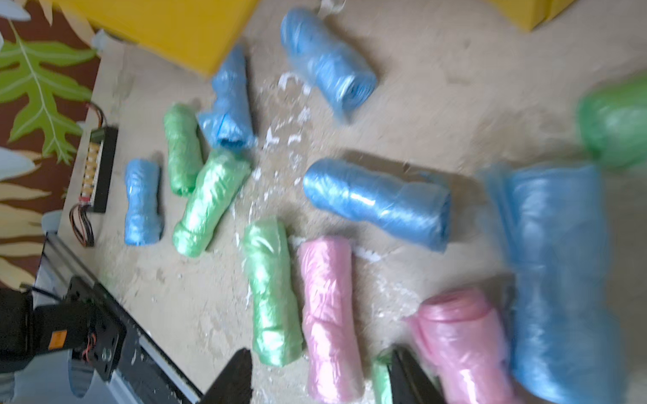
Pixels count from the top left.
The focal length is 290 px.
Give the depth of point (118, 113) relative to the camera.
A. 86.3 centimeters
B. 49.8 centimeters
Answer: B. 49.8 centimeters
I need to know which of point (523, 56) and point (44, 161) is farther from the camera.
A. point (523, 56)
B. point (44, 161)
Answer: B. point (44, 161)
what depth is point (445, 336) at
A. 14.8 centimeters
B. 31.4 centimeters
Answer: A. 14.8 centimeters
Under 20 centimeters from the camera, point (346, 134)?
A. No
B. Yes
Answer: A. No
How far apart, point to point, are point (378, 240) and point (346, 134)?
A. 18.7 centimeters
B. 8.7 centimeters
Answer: B. 8.7 centimeters
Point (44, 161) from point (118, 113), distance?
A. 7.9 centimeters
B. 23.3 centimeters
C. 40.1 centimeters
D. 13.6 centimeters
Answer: B. 23.3 centimeters
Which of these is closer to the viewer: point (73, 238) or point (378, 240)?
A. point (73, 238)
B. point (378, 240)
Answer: B. point (378, 240)
